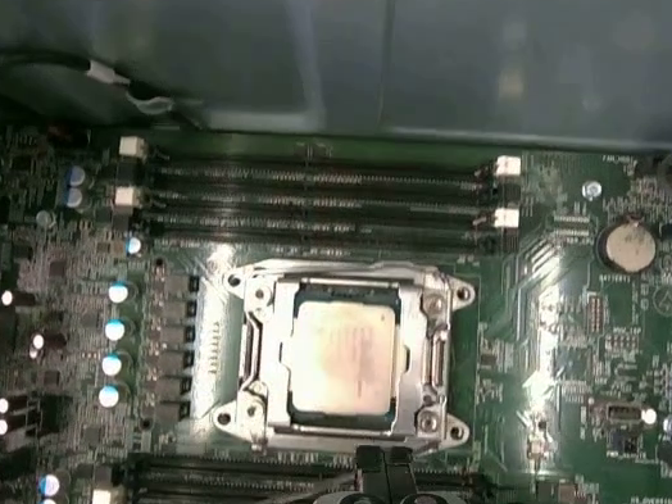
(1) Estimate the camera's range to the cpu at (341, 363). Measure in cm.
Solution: ~19.7 centimetres
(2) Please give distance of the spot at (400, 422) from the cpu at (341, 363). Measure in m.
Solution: ~0.032 metres
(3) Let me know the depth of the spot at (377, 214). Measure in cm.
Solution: ~21.0 centimetres
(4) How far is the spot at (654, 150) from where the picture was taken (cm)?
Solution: ~20.6 centimetres
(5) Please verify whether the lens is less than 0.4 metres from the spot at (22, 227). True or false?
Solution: true
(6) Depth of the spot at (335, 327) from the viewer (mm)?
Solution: ~199 millimetres
